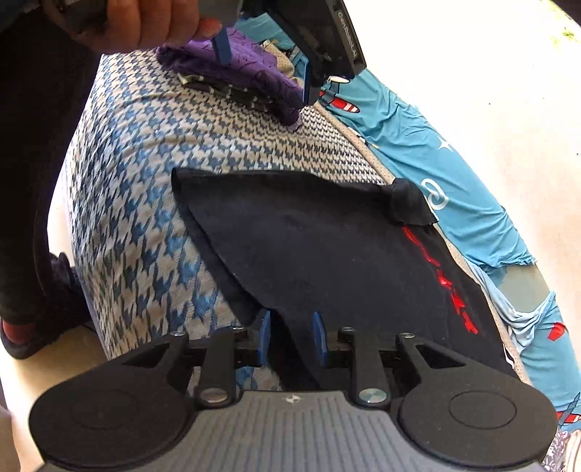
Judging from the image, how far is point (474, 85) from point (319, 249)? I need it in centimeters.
approximately 67.3 cm
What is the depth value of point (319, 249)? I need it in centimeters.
approximately 24.8 cm
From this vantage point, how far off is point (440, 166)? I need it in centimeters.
approximately 52.8 cm
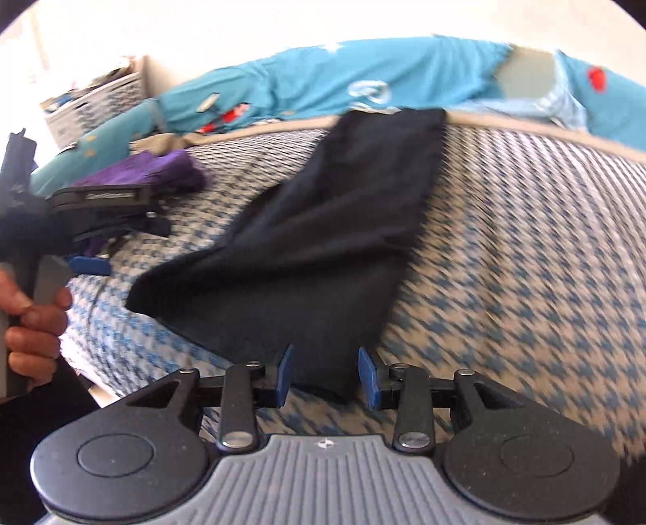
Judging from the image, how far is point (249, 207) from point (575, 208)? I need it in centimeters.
approximately 38.4 cm
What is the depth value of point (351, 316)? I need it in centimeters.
approximately 21.0 cm
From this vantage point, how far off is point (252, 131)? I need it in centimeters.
approximately 57.5 cm
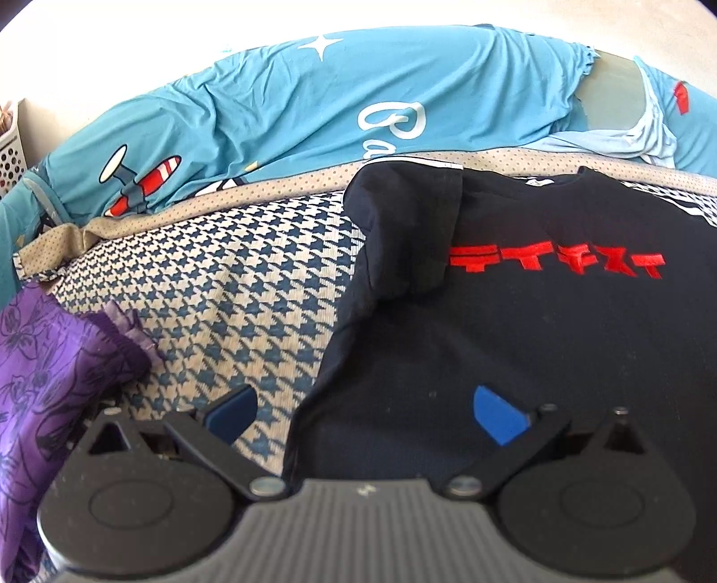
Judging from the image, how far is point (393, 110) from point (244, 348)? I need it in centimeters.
approximately 29.6 cm
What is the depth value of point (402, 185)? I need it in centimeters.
approximately 25.8 cm
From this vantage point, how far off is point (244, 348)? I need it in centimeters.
approximately 23.6 cm
